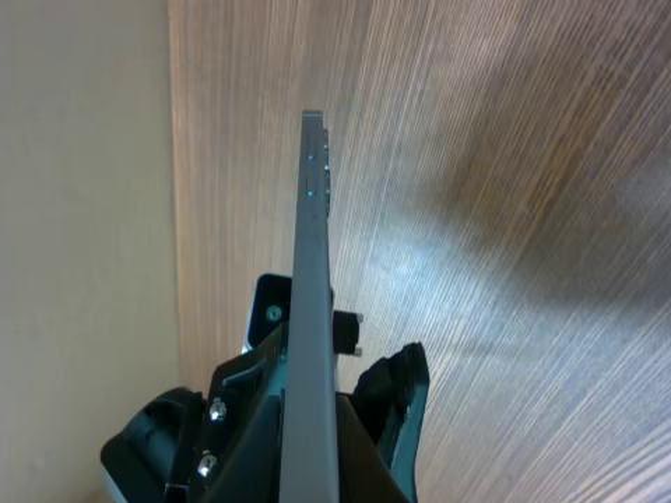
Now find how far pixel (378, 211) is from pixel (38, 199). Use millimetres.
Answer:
338 mm
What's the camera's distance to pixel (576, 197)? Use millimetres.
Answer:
270 mm
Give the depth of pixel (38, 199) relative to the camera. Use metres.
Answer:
0.434 m
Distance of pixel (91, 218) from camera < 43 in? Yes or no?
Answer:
yes
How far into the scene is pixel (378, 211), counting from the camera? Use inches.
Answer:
14.5 in
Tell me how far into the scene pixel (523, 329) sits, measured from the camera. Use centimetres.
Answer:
32.6 cm
